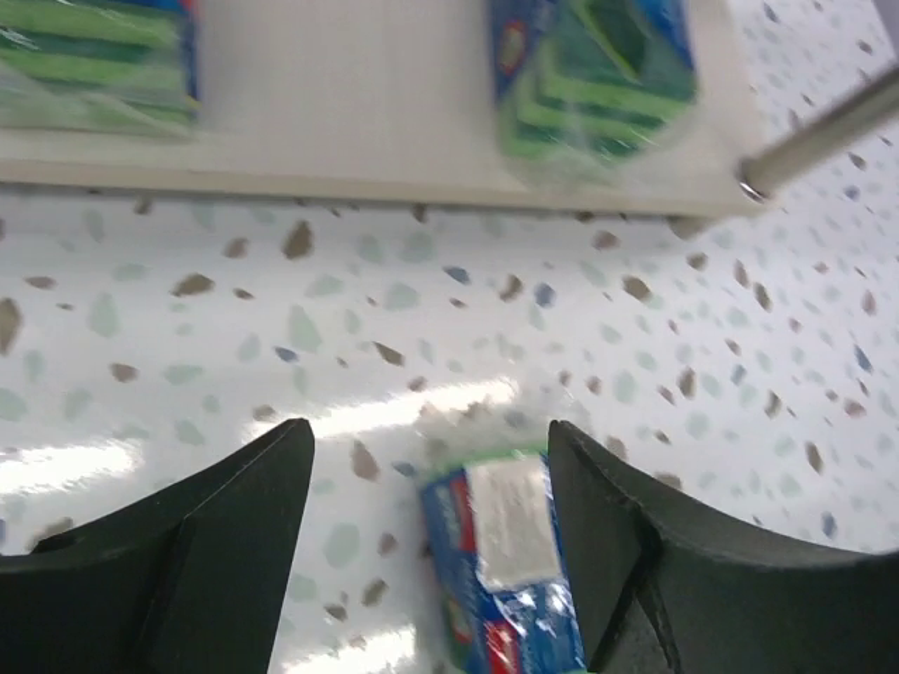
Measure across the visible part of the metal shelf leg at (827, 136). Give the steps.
Actual size ~ 2.0 cm
Opposite edges: (816, 119), (836, 151)
Size in pixels = sqrt((836 - 816)**2 + (151 - 119)**2) = 38 px
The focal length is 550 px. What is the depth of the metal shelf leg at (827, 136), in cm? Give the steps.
Distance = focal length * actual size / size in pixels = 550 * 2.0 / 38 = 28.9 cm
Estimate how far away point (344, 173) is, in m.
0.244
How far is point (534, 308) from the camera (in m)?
0.335
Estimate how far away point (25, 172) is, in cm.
20.6
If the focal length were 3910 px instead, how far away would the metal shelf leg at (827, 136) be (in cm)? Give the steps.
Distance = focal length * actual size / size in pixels = 3910 * 2.0 / 38 = 205.8 cm
